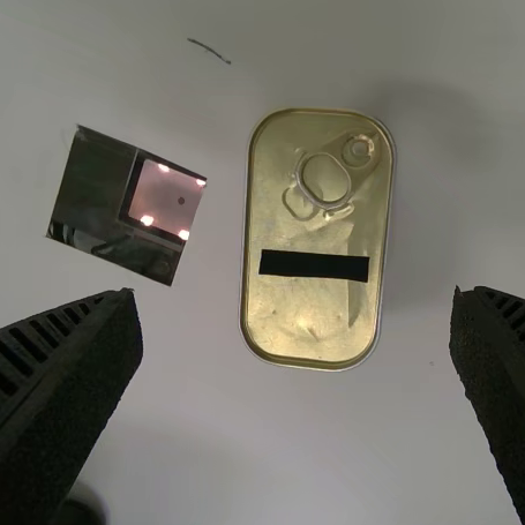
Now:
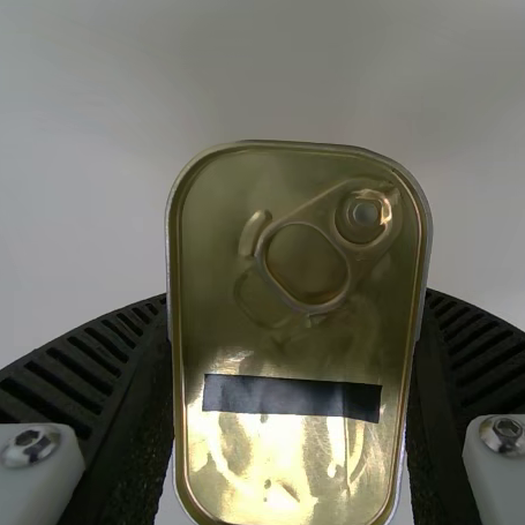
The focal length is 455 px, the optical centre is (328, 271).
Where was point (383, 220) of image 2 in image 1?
moved
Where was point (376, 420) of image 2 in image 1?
moved
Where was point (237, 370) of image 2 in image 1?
moved
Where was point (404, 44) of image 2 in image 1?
out of view
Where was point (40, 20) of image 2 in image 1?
[484, 31]
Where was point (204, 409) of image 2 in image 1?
moved
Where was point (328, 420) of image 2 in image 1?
moved
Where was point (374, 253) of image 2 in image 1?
moved
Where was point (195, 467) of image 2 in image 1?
moved
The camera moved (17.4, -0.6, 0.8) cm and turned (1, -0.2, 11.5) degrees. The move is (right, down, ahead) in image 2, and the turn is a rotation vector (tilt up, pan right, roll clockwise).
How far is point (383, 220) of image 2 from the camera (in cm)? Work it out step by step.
Match in image 1: it moved, so can't triangulate
Estimated depth ~ 9.3 cm
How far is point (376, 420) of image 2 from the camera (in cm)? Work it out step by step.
Match in image 1: it moved, so can't triangulate
Estimated depth ~ 9.9 cm
